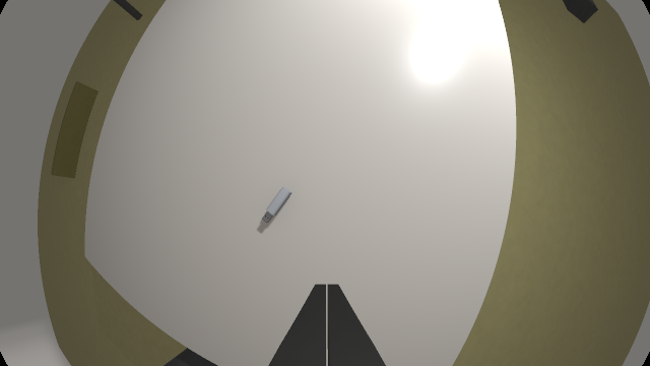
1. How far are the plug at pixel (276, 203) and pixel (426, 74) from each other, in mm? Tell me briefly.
About 247 millimeters apart.
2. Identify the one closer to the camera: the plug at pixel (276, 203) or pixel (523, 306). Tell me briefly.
The plug at pixel (276, 203) is closest.
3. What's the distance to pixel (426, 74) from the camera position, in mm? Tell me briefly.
It's about 253 millimeters away.
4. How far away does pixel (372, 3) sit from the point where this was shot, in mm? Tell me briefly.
It's 274 millimeters away.
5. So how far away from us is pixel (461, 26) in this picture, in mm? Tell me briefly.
It's 253 millimeters away.
